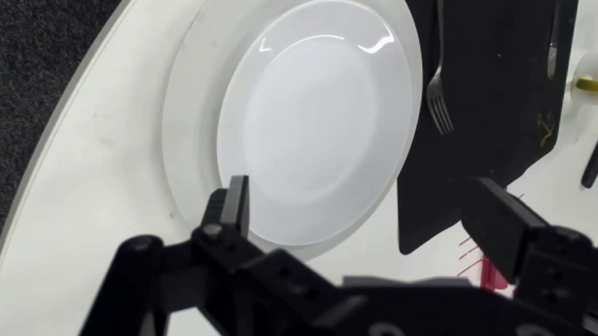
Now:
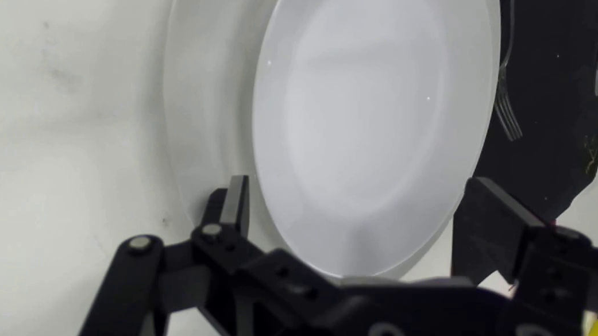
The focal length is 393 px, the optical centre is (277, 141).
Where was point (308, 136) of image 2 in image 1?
[265, 153]
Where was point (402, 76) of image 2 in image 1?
[339, 100]
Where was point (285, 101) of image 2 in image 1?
[246, 134]
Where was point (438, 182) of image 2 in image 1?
[373, 172]
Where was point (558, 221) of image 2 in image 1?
[511, 188]
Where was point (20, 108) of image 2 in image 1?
[84, 161]
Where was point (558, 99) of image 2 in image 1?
[502, 89]
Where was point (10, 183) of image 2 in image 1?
[82, 201]
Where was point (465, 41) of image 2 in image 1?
[389, 69]
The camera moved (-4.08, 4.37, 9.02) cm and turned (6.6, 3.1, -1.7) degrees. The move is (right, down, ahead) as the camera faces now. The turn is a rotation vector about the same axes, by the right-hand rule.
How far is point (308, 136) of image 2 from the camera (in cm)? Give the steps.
In image 1: (265, 153)
Lens distortion: small
With the camera's turn undone = (265, 153) rotated by (-6.6, -3.1, 1.7) degrees = (242, 198)
Disparity in x = 242 − 308 = -66 px
Pixels from centre = 242 − 277 = -35 px
Depth = (focal length × move right − pixels from centre × move ahead) ÷ disparity = (393 × (-4.08) − (-35) × 9.02) ÷ (-66) = (-1603.44 − (-315.7)) ÷ (-66) = -1287.74 ÷ (-66) = 19.5 cm
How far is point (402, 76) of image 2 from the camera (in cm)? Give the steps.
In image 1: (339, 100)
Lens distortion: small
With the camera's turn undone = (339, 100) rotated by (-6.6, -3.1, 1.7) degrees = (318, 147)
Disparity in x = 318 − 402 = -84 px
Pixels from centre = 318 − 277 = 41 px
Depth = (focal length × move right − pixels from centre × move ahead) ÷ disparity = (393 × (-4.08) − 41 × 9.02) ÷ (-84) = (-1603.44 − 369.82) ÷ (-84) = -1973.26 ÷ (-84) = 23.5 cm
